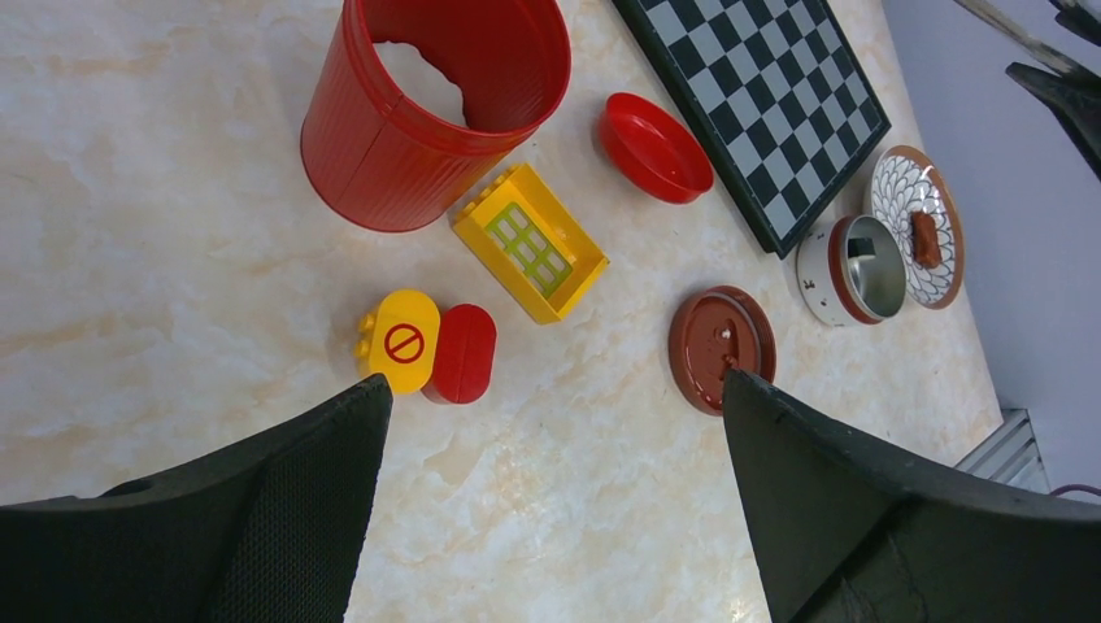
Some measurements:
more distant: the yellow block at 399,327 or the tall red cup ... The yellow block
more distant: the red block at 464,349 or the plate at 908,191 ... The plate
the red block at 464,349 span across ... 1.4 in
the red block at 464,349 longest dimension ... 2.5 in
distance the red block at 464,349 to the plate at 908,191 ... 25.6 in
